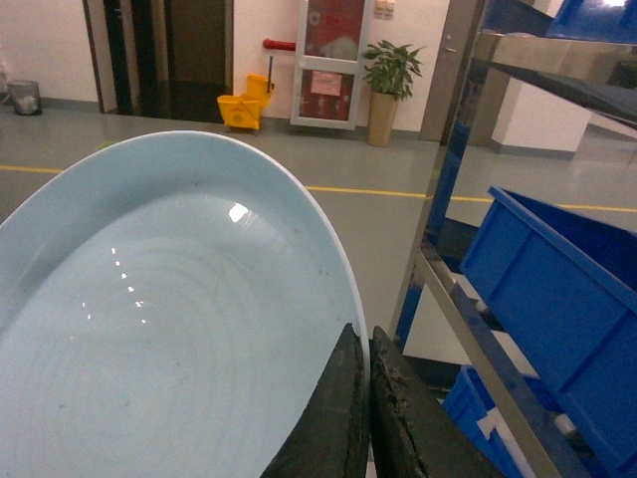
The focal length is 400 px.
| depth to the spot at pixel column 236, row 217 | 13.9 centimetres |
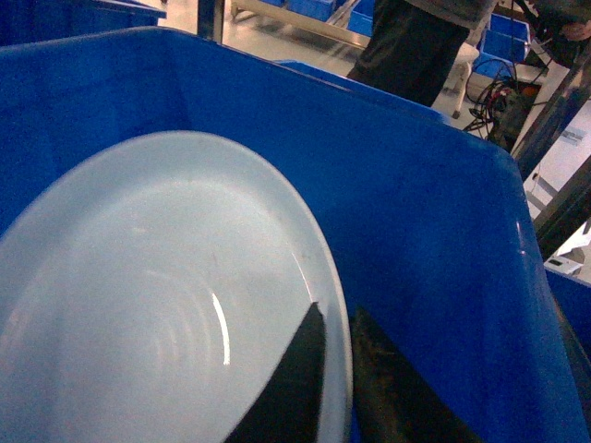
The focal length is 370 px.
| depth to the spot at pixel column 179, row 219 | 14.6 centimetres |
